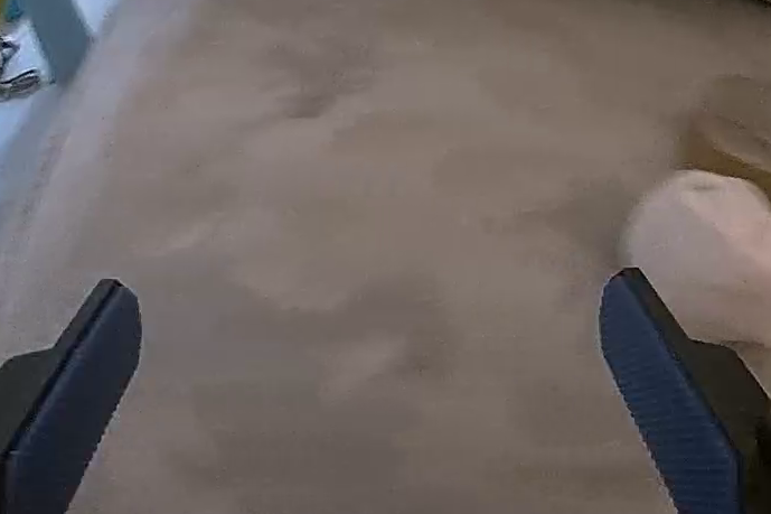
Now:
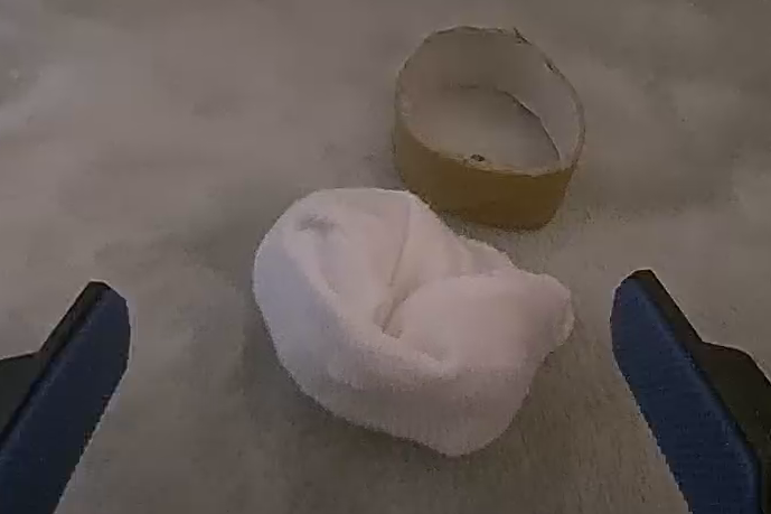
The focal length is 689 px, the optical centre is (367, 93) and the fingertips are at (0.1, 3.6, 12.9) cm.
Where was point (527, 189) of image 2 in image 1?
out of view
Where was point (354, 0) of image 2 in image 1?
[632, 48]
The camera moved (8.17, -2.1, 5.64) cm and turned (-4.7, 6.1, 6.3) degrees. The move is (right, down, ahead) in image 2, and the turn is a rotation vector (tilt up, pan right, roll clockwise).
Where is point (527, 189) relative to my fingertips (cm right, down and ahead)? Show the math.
Same point in image 1: out of view, so can't triangulate
Depth ≈ 15.3 cm
Right of the camera = (x - centre x) * depth / focal length = (527 - 367) * 15.3 / 689 = 3.6 cm
Down from the camera = (y - centre y) * depth / focal length = (189 - 93) * 15.3 / 689 = 2.1 cm
From the fingertips = (right, down, depth) - fingertips = (3.6, 2.1, 15.3) - (0.1, 3.6, 12.9) = (3.5, -1.5, 2.4) cm
Between the fingers? no
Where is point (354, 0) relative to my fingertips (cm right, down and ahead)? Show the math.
Same point in image 1: (632, 48)
Lens distortion: too large to triangulate
Depth ≈ 22.2 cm
Right of the camera = (x - centre x) * depth / focal length = (354 - 367) * 22.2 / 689 = -0.4 cm
Down from the camera = (y - centre y) * depth / focal length = (0 - 93) * 22.2 / 689 = -3.0 cm
From the fingertips = (right, down, depth) - fingertips = (-0.4, -3.0, 22.2) - (0.1, 3.6, 12.9) = (-0.5, -6.6, 9.3) cm
Between the fingers? no
